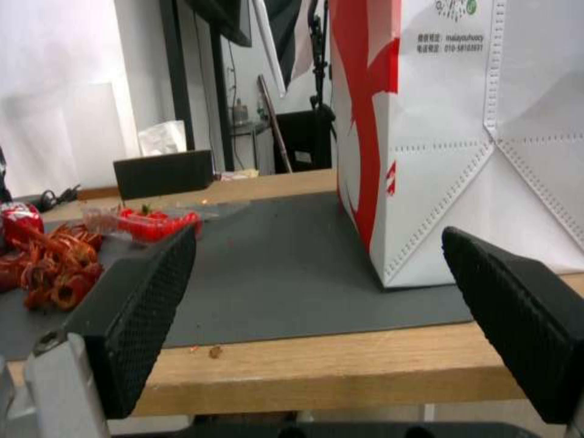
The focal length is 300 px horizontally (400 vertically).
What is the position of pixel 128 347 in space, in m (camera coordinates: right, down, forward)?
(-0.043, 0.025, 0.075)

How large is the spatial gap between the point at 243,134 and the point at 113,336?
6.228 ft

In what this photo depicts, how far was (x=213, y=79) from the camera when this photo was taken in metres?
1.286

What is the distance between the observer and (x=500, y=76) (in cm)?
21.8

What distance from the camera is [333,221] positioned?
43.2 cm

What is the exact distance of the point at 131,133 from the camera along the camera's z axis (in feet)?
2.777

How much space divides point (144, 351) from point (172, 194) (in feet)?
2.462

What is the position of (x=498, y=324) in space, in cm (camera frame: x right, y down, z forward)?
(6.4, 2.5, 9.0)

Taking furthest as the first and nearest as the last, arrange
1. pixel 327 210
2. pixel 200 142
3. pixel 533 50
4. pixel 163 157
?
pixel 200 142
pixel 163 157
pixel 327 210
pixel 533 50

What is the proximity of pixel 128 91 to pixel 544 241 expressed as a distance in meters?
0.940

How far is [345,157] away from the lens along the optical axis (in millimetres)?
361

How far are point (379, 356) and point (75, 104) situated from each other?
3.120ft

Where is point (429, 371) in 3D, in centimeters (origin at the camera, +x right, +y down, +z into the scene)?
(8.3, 7.0, 17.7)

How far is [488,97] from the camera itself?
0.726 ft

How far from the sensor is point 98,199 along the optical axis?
80.1cm

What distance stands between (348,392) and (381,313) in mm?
65

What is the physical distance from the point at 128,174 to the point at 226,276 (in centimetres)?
59.7

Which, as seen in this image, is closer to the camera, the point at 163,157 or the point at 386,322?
the point at 386,322

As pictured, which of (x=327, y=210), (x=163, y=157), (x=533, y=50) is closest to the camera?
(x=533, y=50)

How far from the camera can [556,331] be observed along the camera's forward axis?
7.0cm

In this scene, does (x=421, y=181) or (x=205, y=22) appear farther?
(x=205, y=22)

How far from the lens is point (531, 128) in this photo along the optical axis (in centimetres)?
22.4

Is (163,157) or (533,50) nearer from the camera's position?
(533,50)
